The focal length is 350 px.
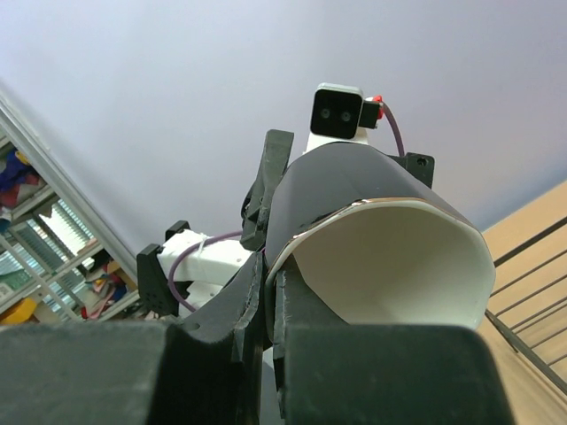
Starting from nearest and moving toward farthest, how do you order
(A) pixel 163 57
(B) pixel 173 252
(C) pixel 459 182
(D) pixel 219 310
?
(D) pixel 219 310, (B) pixel 173 252, (A) pixel 163 57, (C) pixel 459 182

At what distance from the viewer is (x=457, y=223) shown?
126mm

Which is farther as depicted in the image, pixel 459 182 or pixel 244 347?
pixel 459 182

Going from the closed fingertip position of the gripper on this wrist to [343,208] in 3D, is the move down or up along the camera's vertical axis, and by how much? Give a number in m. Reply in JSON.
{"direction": "up", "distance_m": 0.021}

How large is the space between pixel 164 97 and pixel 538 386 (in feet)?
2.515

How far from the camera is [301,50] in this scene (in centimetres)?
67.6

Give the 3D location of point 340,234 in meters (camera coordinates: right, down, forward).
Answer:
(0.025, 0.009, 0.159)

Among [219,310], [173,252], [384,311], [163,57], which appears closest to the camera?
[219,310]

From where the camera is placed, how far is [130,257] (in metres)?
0.801

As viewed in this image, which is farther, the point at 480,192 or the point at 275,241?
the point at 480,192

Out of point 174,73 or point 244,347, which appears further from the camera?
point 174,73

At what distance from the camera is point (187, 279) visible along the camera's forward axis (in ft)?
1.683

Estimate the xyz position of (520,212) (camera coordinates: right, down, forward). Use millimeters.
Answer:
(493, -7, 726)

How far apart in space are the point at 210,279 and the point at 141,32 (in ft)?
1.670

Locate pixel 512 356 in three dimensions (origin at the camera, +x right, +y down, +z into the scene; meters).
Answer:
(0.312, 0.194, 0.475)

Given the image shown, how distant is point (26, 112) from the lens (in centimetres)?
71.6

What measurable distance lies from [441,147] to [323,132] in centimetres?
50.3

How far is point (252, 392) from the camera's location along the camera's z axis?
0.075 metres

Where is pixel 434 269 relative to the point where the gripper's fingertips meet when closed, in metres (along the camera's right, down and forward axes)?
(0.069, 0.004, 0.000)

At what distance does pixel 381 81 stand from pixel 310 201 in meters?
0.642

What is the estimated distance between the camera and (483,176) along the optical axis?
74.7 centimetres

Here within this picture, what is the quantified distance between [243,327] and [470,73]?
2.578 ft

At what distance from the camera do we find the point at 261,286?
10.7cm

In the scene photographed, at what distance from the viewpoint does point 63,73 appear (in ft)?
2.275

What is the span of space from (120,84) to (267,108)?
0.300 metres

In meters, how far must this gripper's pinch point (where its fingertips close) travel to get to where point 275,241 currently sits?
0.020

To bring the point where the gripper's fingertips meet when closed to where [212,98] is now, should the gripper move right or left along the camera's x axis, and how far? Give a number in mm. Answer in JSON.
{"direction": "left", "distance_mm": 142}
